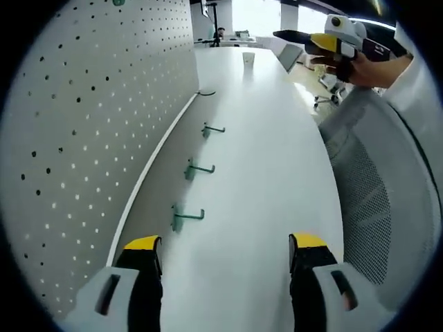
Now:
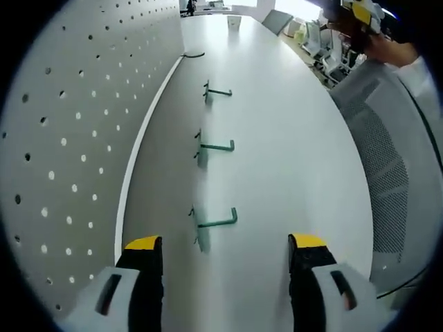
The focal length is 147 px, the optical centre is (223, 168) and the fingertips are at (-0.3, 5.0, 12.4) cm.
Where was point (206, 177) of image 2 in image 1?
[190, 186]
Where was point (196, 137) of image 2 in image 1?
[189, 160]
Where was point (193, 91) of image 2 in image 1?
[197, 127]
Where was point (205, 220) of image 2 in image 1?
[182, 213]
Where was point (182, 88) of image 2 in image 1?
[190, 123]
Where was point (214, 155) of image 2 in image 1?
[199, 174]
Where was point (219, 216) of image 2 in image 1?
[192, 212]
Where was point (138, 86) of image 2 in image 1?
[150, 116]
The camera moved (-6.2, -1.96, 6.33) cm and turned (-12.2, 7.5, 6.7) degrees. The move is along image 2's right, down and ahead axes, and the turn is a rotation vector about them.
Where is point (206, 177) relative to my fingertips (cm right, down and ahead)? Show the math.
Match in image 1: (190, 186)
Lens distortion: small
Corrected for the turn = (190, 186) rotated by (12.2, -7.5, -6.7) degrees = (170, 160)
Shift in x = 170 - 206 = -36 px
Pixels from centre = 170 - 223 = -53 px
Depth = (focal length * move right - pixels from centre * move ahead) / shift = (147 * (-6.2) - (-53) * 6.33) / (-36) = (-911.4 - (-335.49)) / (-36) = -575.91 / (-36) = 16.0 cm
Right of the camera = (x - centre x) * depth / focal length = (206 - 223) * 16.0 / 147 = -1.9 cm
Down from the camera = (y - centre y) * depth / focal length = (177 - 168) * 16.0 / 147 = 1.0 cm
From the fingertips = (right, down, depth) - fingertips = (-1.9, 1.0, 16.0) - (-0.3, 5.0, 12.4) = (-1.6, -4.0, 3.6) cm
Is that point where the fingertips would close? no
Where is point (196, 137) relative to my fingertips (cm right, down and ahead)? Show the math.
Match in image 1: (189, 160)
Lens distortion: small
Corrected for the turn = (189, 160) rotated by (12.2, -7.5, -6.7) degrees = (164, 132)
Shift in x = 164 - 196 = -32 px
Pixels from centre = 164 - 223 = -59 px
Depth = (focal length * move right - pixels from centre * move ahead) / shift = (147 * (-6.2) - (-59) * 6.33) / (-32) = (-911.4 - (-373.47)) / (-32) = -537.93 / (-32) = 16.8 cm
Right of the camera ≈ -3.3 cm
Down from the camera ≈ -3.7 cm
From the fingertips = (right, down, depth) - fingertips = (-3.3, -3.7, 16.8) - (-0.3, 5.0, 12.4) = (-3.0, -8.7, 4.4) cm
Is that point where the fingertips would close? no
